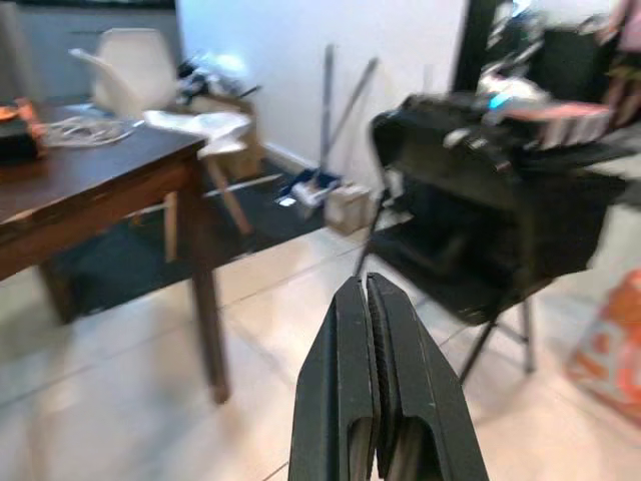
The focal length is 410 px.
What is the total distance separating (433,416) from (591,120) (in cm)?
94.4

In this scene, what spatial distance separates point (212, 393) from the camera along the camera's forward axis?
1.00m

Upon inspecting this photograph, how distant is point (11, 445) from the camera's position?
0.92m

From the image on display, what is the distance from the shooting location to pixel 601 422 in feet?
3.38

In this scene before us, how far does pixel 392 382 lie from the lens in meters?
0.07

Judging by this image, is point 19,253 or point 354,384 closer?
point 354,384

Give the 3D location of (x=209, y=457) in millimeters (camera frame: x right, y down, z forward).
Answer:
(-253, 504, 900)

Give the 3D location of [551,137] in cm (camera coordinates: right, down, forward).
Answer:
(43.4, -17.9, 77.4)

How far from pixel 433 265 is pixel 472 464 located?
2.784ft

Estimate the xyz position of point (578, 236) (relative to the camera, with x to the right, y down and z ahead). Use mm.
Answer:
(542, 11, 864)

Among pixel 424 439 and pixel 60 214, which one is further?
pixel 60 214

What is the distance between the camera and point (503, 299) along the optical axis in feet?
2.72

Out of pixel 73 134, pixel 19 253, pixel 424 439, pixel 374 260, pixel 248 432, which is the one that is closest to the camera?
pixel 424 439

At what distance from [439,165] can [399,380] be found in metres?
0.82

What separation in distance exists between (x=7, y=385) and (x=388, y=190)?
3.646ft

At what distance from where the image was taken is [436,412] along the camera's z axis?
0.223 feet

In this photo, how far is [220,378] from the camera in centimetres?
97.7

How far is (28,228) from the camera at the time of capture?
486 mm

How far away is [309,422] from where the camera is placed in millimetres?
67

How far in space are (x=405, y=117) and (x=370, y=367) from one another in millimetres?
851

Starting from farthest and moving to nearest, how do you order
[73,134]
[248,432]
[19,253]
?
1. [248,432]
2. [73,134]
3. [19,253]

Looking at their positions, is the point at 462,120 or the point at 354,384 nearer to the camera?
the point at 354,384
